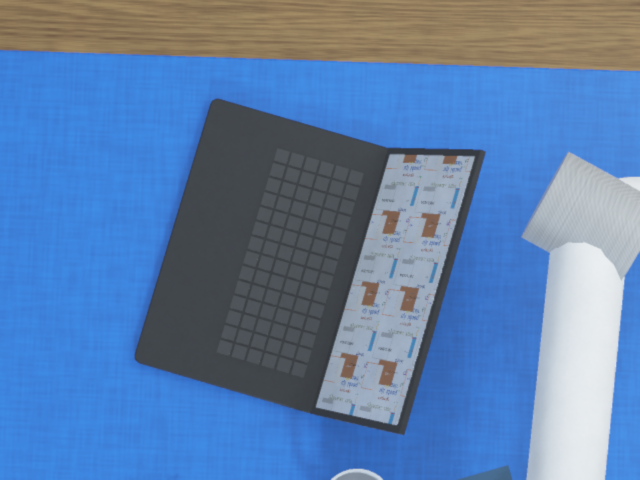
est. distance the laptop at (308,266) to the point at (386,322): 0.5 feet
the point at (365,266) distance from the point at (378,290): 0.2 feet
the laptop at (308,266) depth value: 9.4 feet
